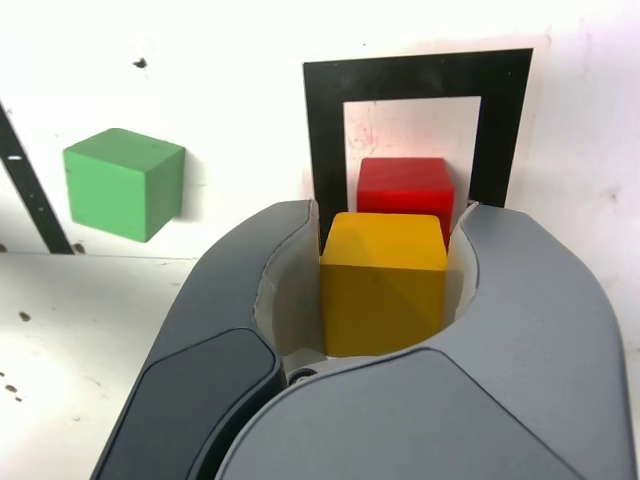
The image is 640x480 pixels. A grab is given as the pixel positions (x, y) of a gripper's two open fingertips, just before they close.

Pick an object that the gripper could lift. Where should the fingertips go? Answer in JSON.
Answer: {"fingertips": [[92, 116], [183, 226]]}

